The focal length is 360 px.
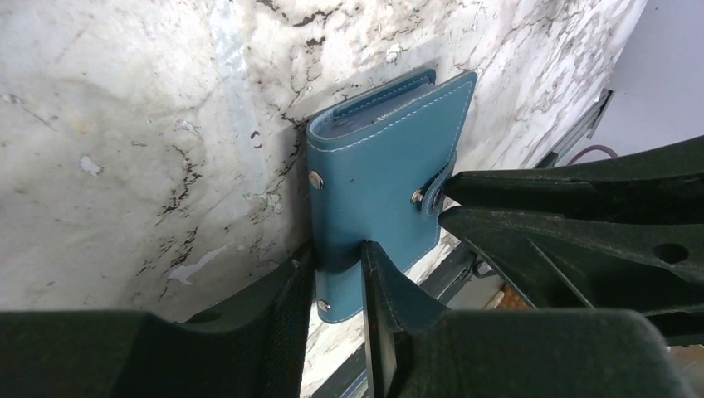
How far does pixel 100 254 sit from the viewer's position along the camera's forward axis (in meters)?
0.084

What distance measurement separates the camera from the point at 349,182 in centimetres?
11.8

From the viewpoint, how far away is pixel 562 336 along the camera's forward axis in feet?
0.106

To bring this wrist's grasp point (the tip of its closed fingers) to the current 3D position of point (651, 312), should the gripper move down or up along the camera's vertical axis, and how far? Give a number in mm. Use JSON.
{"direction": "down", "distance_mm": 24}

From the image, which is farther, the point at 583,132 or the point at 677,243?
the point at 583,132

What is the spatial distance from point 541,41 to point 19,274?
0.281m

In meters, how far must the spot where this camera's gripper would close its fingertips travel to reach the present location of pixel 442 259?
0.206

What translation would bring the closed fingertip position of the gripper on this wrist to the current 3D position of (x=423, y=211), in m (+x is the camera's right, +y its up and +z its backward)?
(0.039, 0.015, -0.019)

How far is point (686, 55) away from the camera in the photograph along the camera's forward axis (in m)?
0.496

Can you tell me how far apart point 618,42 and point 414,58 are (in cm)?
46.8

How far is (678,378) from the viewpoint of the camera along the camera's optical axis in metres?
0.030

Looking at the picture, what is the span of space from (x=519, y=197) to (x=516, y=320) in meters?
0.147

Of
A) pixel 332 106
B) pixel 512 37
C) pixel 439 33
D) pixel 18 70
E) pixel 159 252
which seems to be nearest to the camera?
pixel 18 70

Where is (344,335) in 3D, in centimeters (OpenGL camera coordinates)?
(-0.7, -8.7, -23.5)

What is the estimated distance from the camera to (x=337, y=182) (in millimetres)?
114

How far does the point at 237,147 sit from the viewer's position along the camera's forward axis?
0.098m

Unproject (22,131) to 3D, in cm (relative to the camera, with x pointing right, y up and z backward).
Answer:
(-5.9, 1.3, -6.3)

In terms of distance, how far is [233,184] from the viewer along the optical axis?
0.341 feet

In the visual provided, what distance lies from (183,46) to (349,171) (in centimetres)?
5.7

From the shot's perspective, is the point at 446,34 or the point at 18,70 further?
the point at 446,34

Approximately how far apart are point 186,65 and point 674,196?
0.600 ft

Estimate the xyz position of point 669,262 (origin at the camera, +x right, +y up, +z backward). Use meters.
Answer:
(0.110, -0.021, -0.124)

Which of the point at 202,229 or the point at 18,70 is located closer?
the point at 18,70

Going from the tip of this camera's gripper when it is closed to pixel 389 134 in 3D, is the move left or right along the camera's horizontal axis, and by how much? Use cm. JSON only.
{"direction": "right", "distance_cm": 1.9}

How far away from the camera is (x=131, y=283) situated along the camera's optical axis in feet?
0.310

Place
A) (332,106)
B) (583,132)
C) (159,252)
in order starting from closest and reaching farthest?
1. (159,252)
2. (332,106)
3. (583,132)

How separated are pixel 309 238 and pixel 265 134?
5.6cm
